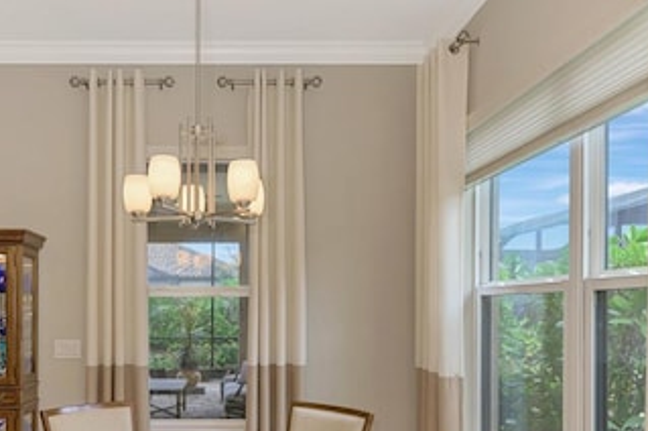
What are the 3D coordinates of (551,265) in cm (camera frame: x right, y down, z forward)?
(94, 23, 277)

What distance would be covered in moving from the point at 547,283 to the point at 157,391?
2231 mm

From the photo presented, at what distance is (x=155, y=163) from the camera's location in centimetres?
211

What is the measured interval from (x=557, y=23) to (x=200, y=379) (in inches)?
100

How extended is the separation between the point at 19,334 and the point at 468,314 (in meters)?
2.45

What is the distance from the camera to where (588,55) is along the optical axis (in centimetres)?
238

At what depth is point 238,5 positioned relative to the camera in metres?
3.21

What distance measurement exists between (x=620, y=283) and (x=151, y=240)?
8.05 ft

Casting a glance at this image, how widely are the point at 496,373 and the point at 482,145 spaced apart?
1.16m

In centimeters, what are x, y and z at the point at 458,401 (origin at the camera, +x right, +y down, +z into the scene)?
(66, 96, 312)

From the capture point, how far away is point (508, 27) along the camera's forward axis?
295 centimetres

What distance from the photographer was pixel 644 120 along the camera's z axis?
2293 millimetres

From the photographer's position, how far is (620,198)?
2.40 metres

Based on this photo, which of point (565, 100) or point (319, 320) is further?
point (319, 320)

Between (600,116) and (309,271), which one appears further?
(309,271)

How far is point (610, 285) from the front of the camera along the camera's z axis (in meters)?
2.36

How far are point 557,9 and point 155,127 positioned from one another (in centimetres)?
216

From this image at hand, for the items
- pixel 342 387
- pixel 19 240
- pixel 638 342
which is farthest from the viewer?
pixel 342 387

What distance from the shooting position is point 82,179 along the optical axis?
11.5 ft

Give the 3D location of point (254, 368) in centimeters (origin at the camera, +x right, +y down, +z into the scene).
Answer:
(-41, 90, 341)

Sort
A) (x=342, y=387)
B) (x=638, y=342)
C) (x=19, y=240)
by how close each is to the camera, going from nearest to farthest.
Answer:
(x=638, y=342) < (x=19, y=240) < (x=342, y=387)

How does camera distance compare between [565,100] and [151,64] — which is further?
[151,64]

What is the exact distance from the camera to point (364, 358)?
144 inches
